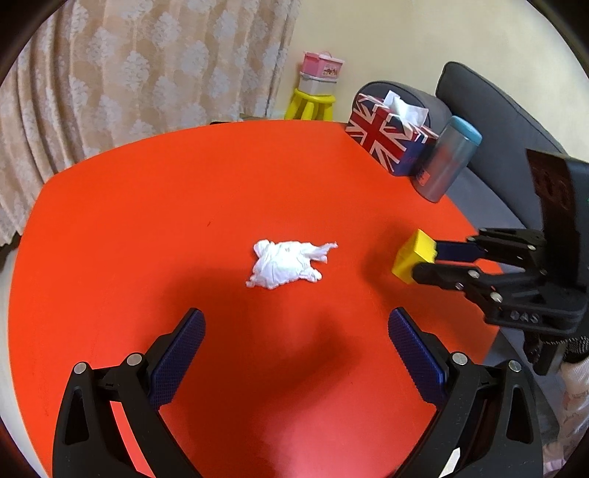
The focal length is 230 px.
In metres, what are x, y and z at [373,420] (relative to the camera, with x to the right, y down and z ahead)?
(0.062, 0.141, 0.138)

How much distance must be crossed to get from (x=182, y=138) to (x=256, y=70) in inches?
38.42

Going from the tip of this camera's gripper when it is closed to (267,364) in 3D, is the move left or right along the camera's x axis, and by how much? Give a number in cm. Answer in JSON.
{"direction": "left", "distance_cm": 2.2}

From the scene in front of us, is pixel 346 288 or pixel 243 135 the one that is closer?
pixel 346 288

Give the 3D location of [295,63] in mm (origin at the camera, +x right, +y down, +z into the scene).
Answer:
(-9, -1135, 1039)

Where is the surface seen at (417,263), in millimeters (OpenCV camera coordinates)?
(90, 11, 152)

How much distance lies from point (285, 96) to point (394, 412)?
1.578m

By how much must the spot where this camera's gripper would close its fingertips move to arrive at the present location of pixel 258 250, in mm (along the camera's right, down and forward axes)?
(-30, -34, 50)

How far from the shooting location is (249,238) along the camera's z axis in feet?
0.720

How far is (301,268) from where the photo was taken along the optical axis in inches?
7.00

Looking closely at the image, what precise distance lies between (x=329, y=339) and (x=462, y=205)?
541 millimetres

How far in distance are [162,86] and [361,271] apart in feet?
3.447

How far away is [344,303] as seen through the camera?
199mm

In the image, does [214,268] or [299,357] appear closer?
[299,357]

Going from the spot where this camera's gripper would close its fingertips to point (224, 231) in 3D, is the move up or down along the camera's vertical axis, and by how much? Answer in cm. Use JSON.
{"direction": "up", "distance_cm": 5.2}

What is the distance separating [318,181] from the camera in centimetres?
30.0

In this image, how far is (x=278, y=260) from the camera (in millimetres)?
177

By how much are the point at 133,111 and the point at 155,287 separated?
0.929 m

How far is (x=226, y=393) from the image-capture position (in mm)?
133

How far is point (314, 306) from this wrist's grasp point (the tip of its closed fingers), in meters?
0.065

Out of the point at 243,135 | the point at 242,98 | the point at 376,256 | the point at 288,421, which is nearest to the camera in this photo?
the point at 288,421

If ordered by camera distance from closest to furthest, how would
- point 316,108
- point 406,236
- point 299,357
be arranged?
point 299,357 → point 406,236 → point 316,108

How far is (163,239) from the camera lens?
7.68 inches

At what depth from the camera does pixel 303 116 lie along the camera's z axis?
1.313m

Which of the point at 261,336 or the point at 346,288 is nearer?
the point at 261,336

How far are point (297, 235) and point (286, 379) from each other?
0.463ft

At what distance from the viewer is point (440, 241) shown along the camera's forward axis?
0.167 metres
